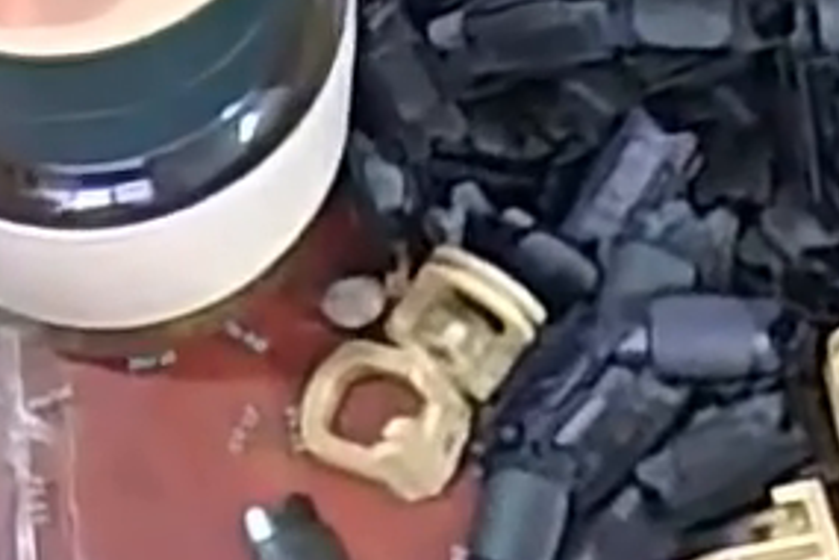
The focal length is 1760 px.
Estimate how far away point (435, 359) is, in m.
0.275
